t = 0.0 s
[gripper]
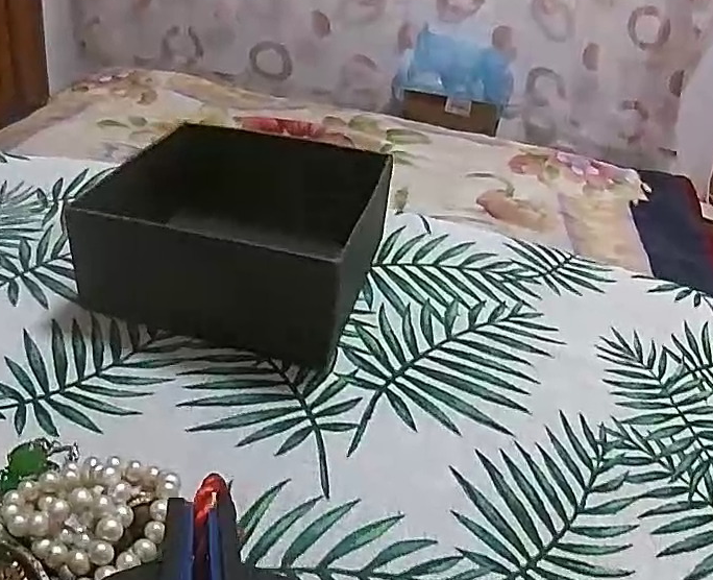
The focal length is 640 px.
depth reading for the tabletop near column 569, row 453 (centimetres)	25.9
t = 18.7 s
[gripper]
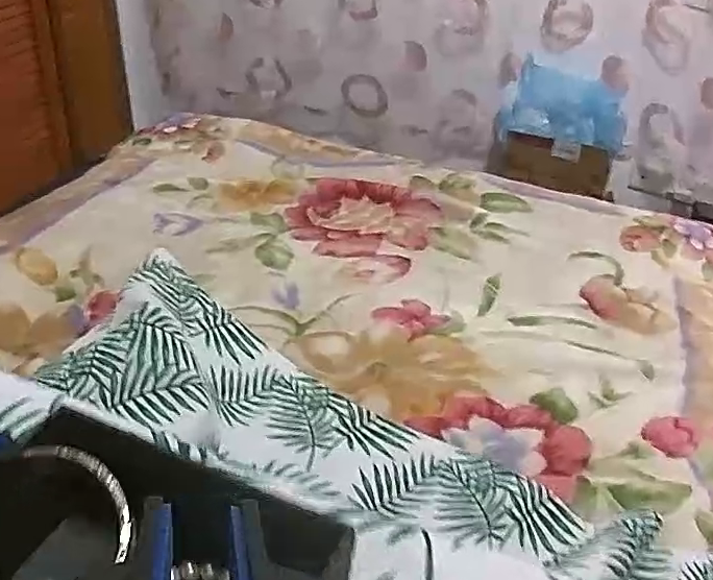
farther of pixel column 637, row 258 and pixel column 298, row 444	pixel column 637, row 258
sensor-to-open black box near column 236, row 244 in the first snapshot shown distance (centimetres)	25.4
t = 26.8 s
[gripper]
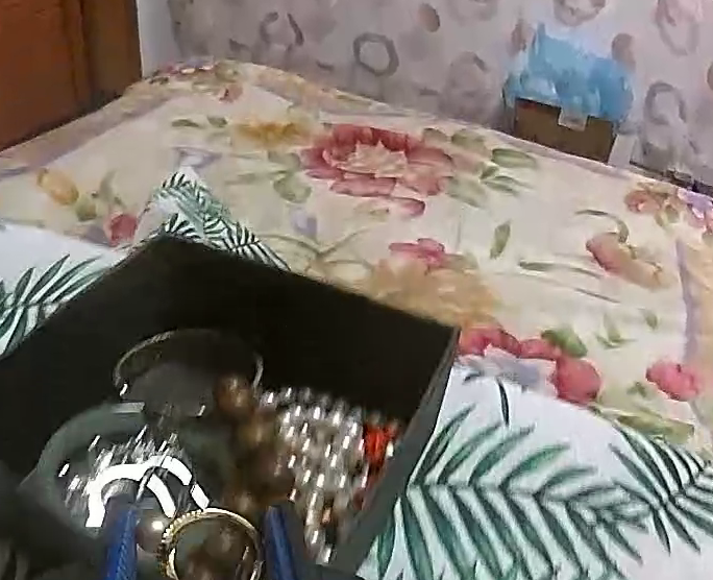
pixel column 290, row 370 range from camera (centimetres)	25.4
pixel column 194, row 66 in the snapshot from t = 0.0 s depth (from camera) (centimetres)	218.5
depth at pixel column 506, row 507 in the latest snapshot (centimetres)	22.9
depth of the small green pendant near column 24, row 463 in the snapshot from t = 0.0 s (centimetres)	19.9
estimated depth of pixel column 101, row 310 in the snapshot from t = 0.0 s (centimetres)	29.3
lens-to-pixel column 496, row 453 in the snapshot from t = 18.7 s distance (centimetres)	65.6
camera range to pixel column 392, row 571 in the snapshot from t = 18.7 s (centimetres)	23.6
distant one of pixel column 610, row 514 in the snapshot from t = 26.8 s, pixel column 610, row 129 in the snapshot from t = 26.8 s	pixel column 610, row 129 in the snapshot from t = 26.8 s
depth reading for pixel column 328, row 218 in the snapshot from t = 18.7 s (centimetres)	112.1
